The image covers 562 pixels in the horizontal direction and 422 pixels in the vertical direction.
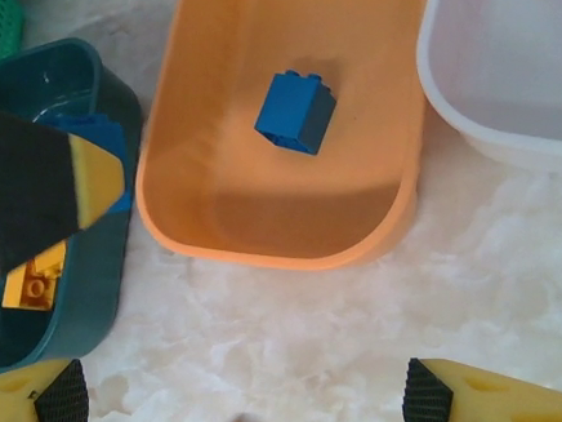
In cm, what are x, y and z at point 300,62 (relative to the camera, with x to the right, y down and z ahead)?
(1.4, -10.2, 34.8)

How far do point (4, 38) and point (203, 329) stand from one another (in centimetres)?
36.8

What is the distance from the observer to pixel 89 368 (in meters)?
0.364

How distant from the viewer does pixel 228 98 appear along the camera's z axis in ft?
1.186

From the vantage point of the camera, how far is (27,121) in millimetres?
169

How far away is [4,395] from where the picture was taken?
73 mm

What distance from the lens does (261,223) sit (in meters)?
0.330

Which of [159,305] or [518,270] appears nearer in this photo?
[518,270]

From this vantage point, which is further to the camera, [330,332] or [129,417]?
[129,417]

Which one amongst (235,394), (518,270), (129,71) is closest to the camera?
(518,270)

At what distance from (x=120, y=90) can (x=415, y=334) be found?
264 mm

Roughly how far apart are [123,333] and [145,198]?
11.9 centimetres

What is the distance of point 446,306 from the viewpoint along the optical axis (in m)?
0.275

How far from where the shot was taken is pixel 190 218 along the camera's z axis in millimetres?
325

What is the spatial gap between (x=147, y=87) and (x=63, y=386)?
363mm

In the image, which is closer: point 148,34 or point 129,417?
point 129,417

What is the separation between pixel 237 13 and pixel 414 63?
0.135 meters

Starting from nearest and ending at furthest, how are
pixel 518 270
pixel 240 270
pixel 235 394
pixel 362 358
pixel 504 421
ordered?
pixel 504 421
pixel 518 270
pixel 362 358
pixel 235 394
pixel 240 270

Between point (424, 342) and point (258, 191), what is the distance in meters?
0.137

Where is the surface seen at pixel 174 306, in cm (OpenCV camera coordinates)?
(-7.3, 6.5, 34.6)

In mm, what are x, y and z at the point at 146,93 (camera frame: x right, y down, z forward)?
(-112, -97, 411)

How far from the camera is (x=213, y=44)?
35.0 cm

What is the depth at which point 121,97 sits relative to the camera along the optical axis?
368 mm
